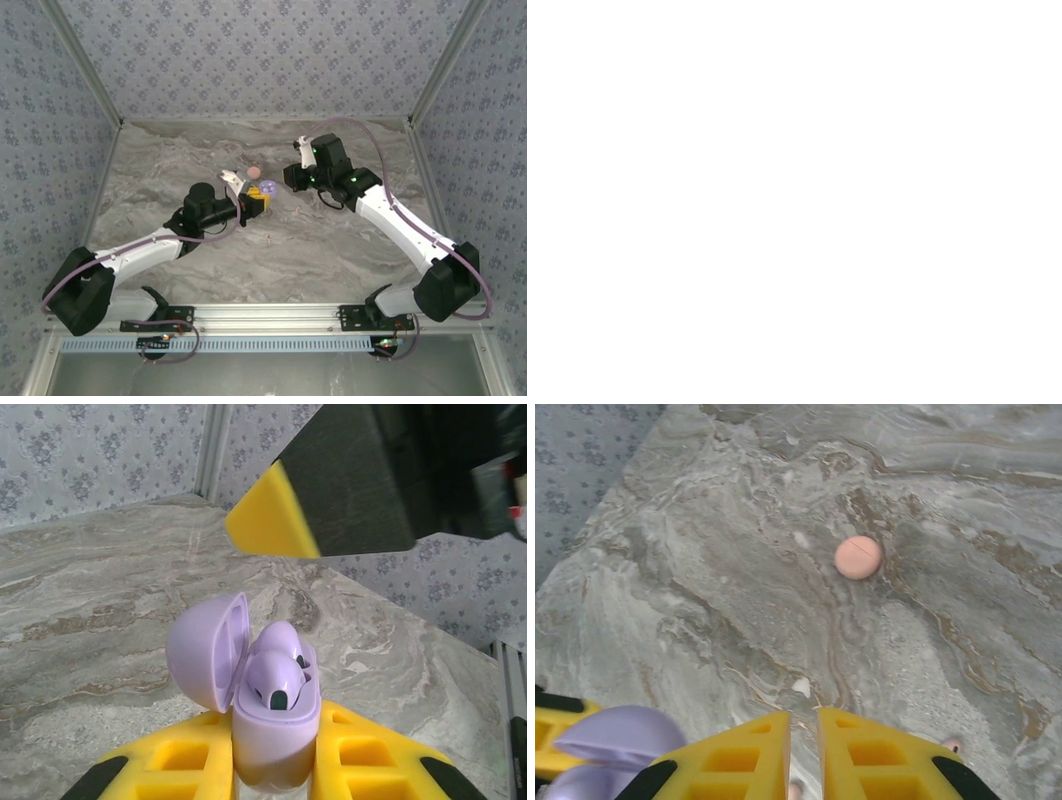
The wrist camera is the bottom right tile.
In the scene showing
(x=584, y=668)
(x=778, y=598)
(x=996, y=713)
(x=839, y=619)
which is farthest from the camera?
(x=584, y=668)

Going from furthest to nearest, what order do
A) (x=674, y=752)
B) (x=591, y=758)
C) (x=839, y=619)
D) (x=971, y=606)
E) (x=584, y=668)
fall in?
(x=584, y=668) → (x=839, y=619) → (x=971, y=606) → (x=591, y=758) → (x=674, y=752)

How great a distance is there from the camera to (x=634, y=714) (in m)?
0.11

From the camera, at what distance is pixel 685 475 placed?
536 mm

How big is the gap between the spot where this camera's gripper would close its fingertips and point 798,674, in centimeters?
24.9

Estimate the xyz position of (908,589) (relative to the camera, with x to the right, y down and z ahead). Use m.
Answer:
(0.112, -0.013, 0.332)

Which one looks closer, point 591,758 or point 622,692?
point 591,758

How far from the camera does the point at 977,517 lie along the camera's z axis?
0.33 m

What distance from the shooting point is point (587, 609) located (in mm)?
495

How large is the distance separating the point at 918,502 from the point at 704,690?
1.070 ft

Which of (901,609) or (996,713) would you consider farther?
(901,609)

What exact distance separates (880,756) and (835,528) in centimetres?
34.5

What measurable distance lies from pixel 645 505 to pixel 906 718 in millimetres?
518

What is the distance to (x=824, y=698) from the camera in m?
0.32

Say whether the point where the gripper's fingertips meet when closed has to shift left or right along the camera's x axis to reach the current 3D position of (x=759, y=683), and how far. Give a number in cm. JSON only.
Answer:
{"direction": "left", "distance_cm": 4.5}

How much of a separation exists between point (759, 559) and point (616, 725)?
0.32 meters

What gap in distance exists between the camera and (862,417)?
1.458 feet

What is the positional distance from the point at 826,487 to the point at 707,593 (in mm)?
208

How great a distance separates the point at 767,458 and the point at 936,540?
282 mm

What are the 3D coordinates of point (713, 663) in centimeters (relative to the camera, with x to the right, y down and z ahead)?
(-10.2, 7.2, 38.0)

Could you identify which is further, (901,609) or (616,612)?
(616,612)

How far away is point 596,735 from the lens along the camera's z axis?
0.10 meters

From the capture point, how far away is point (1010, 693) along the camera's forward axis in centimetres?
26.8

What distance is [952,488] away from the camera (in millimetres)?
357

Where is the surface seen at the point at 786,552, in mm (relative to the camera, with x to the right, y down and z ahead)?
(-16, -62, 403)

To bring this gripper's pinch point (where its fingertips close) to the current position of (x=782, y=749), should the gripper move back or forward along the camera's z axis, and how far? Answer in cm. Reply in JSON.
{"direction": "back", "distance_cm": 2.3}

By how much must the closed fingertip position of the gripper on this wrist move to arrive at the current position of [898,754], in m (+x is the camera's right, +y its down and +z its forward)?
(0.020, -0.003, -0.026)
